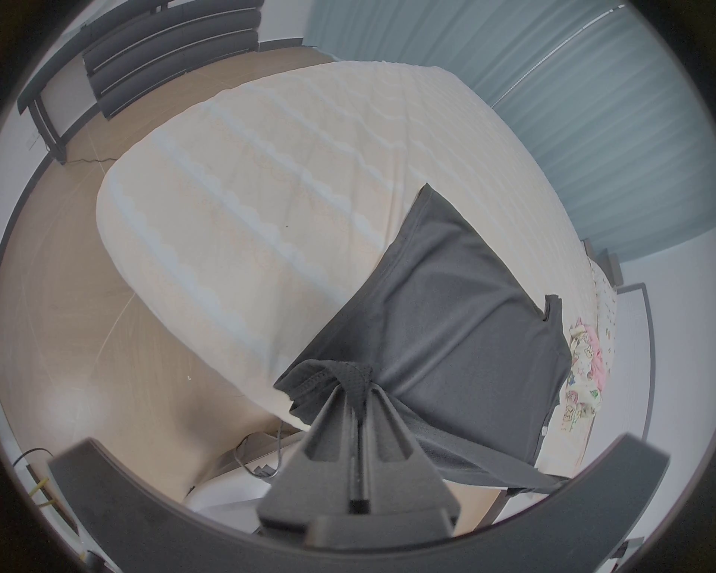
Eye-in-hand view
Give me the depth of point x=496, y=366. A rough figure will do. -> 23 centimeters
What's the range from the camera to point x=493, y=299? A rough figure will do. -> 25 centimeters
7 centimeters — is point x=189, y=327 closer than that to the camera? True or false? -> false
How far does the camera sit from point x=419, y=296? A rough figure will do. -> 20 centimeters
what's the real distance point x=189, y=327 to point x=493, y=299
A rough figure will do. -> 36 centimeters
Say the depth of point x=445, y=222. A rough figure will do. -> 24 centimeters
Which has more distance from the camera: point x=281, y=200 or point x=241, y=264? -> point x=281, y=200
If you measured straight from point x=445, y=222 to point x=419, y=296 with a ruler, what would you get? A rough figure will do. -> 11 centimeters
